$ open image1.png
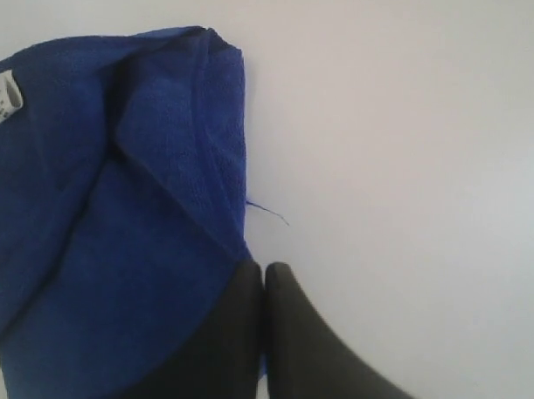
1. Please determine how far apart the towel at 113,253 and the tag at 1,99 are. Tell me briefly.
Best guess: 96mm.
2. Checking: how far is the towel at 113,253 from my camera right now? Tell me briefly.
About 214mm from the camera.
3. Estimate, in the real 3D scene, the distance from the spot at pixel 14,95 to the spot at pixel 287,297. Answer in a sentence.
I get 191mm.
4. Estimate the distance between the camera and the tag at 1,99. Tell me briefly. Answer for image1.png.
Estimated at 215mm.
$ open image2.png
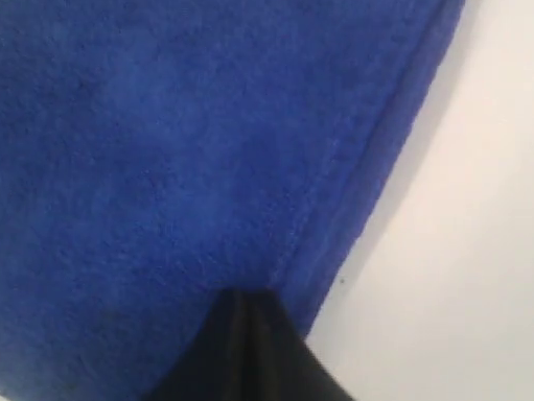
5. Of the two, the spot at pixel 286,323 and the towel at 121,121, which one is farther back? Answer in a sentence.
The towel at 121,121 is farther.
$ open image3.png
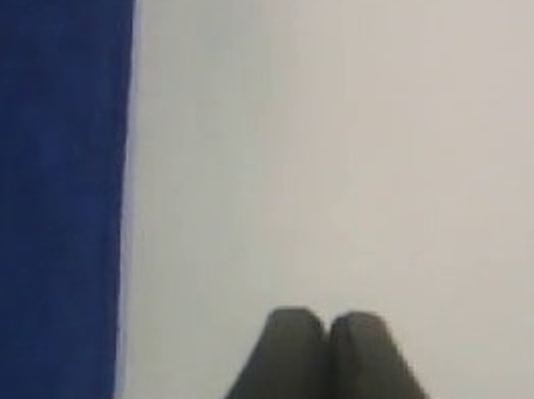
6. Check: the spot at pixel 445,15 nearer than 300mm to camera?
yes
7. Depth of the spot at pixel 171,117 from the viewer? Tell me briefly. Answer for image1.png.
Around 211mm.
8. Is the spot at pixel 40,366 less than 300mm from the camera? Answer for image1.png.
yes
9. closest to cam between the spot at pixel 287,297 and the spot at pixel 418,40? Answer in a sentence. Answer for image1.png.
The spot at pixel 287,297 is closer to the camera.
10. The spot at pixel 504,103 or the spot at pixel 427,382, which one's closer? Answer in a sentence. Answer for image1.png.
I'd say the spot at pixel 427,382.
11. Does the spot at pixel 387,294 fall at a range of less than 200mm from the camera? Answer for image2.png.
yes
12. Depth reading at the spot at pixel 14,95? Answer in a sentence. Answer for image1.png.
Its depth is about 214mm.
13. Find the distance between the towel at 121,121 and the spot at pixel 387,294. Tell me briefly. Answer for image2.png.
Roughly 81mm in a straight line.
